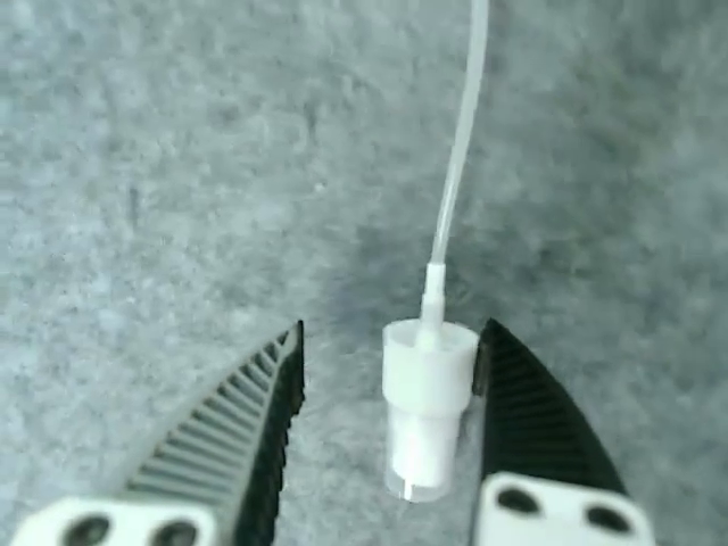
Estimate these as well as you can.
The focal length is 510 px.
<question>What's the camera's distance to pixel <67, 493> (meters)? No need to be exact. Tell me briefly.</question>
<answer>Around 0.18 m.</answer>
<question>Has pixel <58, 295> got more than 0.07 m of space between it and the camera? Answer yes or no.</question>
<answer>yes</answer>
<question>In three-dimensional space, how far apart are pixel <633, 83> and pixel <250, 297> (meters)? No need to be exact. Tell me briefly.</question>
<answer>Somewhere around 0.12 m.</answer>
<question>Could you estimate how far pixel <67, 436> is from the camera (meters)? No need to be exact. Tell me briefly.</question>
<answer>Depth: 0.18 m.</answer>
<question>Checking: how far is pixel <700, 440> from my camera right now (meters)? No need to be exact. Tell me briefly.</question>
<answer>0.16 m.</answer>
